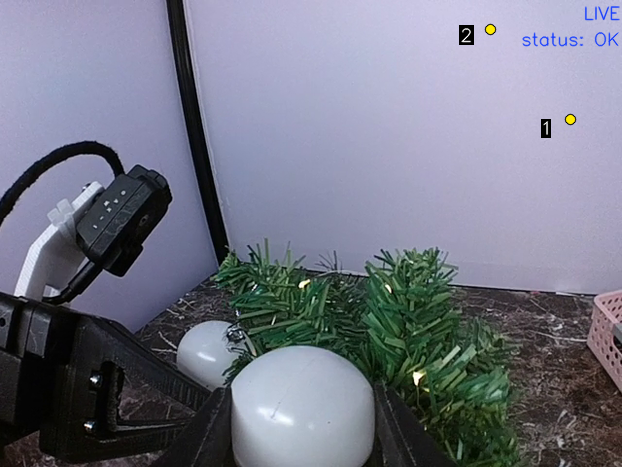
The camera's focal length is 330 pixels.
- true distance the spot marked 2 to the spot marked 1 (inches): 7.9
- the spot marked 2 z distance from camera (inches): 16.5
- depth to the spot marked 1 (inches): 16.1
